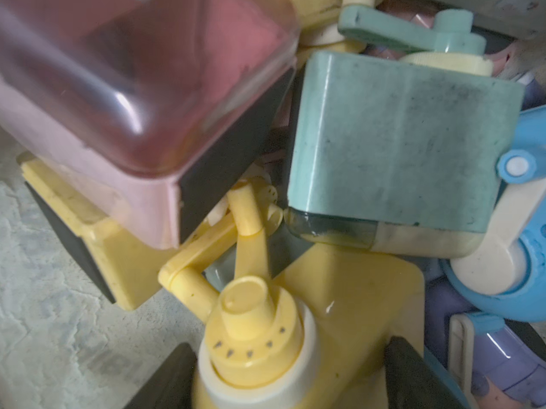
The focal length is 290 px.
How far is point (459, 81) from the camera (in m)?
0.106
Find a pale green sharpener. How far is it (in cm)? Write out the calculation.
Pixel: (404, 134)
Edges: (297, 113), (510, 143)
Span in the image = sqrt((510 - 297)^2 + (143 - 113)^2) = 215 px
Real span: about 8.4 cm
Distance = focal length * real span / span in the image = 290 * 8.4 / 215 = 11.3 cm
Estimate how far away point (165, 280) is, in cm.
10.7
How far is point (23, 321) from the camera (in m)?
0.123
